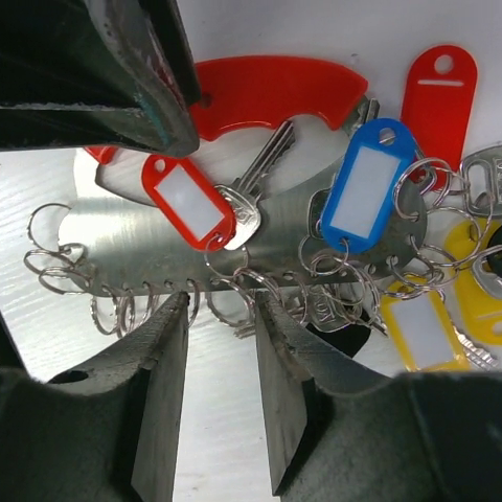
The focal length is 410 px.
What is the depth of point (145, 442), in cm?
6.7
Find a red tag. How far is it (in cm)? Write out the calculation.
Position in the image: (441, 81)
Opposite edges: (426, 156), (449, 44)
Apparent size = √((449 - 426)² + (156 - 44)²) = 114 px
True size ≈ 3.7 cm
Distance = focal length × true size / apparent size = 410 × 3.7 / 114 = 13.3 cm
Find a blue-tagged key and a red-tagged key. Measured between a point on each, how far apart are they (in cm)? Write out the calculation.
Blue-tagged key: at (381, 149), depth ≈ 14.0 cm
Red-tagged key: at (196, 208), depth ≈ 16.0 cm
Gap across the image ≈ 6.8 cm
Depth gap = 16.0 - 14.0 = 2.0 cm
Distance = √(gap across the image² + depth gap²) = √(6.8² + 2.0²) = 7.1 cm
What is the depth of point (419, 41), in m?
0.14
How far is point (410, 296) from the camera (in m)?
0.15
